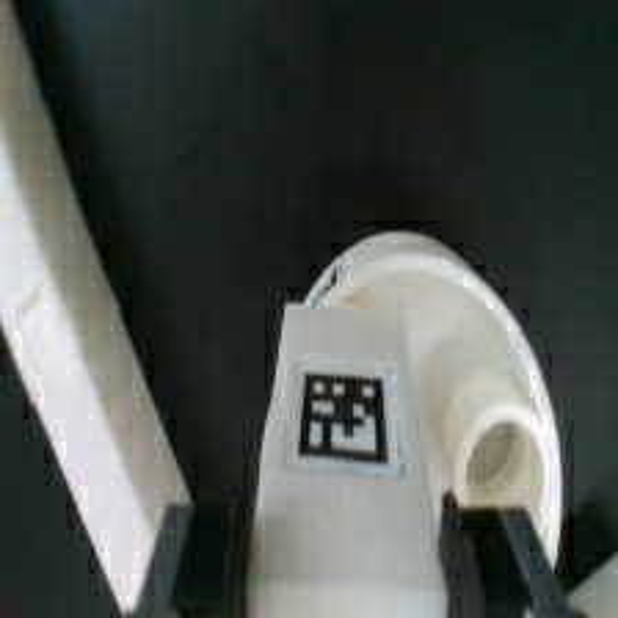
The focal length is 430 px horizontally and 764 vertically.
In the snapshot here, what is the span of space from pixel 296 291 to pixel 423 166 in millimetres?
58

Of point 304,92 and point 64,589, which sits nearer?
point 304,92

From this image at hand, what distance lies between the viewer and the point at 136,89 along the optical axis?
0.564 feet

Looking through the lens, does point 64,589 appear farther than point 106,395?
Yes

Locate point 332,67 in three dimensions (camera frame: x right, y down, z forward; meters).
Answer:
(0.007, -0.051, 0.168)

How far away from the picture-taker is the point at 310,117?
170 mm

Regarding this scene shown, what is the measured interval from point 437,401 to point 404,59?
3.07 inches

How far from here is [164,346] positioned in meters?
0.184

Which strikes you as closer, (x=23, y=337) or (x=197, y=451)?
(x=23, y=337)

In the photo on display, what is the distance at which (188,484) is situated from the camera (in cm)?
19.1

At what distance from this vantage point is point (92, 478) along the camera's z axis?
0.160m

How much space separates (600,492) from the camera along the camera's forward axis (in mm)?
184

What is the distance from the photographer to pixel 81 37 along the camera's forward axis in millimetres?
170

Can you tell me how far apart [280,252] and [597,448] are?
0.458ft

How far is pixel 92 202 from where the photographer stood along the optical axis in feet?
0.584

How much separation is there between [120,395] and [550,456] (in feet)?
0.530

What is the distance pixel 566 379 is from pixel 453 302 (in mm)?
52

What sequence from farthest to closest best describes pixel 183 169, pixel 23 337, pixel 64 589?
pixel 64 589 > pixel 183 169 > pixel 23 337

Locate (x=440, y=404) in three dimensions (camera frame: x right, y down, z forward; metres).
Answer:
(0.052, 0.023, 0.179)

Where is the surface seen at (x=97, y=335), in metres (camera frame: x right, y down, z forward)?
(-0.084, 0.007, 0.170)

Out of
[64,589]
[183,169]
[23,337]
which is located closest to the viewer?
[23,337]

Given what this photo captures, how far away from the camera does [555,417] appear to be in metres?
0.181

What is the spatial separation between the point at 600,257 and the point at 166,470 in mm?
181
